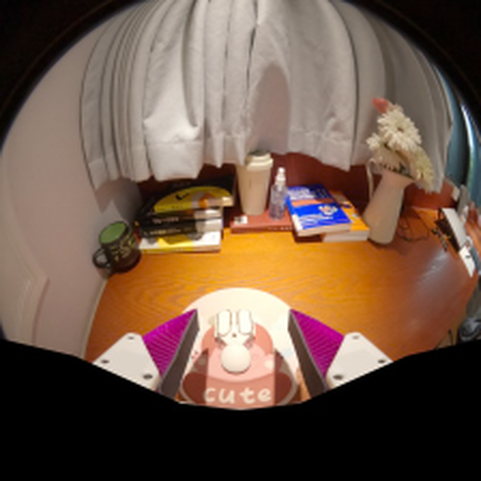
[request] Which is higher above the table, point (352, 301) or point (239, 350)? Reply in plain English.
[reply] The one that's higher is point (239, 350).
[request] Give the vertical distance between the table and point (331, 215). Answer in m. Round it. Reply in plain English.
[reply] Measured up from the table, point (331, 215) is at 0.06 m.
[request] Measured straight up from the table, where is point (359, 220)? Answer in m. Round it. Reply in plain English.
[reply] Relative to the table, the height of point (359, 220) is 0.04 m.
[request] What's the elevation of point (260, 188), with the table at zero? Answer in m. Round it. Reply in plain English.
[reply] Point (260, 188) is 0.11 m above the table.
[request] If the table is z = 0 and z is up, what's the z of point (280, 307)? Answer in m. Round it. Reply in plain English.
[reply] Measured up from the table, point (280, 307) is at 0.00 m.
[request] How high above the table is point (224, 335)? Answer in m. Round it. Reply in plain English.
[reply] Point (224, 335) is 0.03 m above the table.
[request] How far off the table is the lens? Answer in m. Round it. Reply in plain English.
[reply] The lens's height over the table is 0.31 m.
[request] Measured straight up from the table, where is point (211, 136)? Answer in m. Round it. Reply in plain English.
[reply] Measured up from the table, point (211, 136) is at 0.25 m.
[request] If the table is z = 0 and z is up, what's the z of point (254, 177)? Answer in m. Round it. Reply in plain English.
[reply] Measured up from the table, point (254, 177) is at 0.14 m.
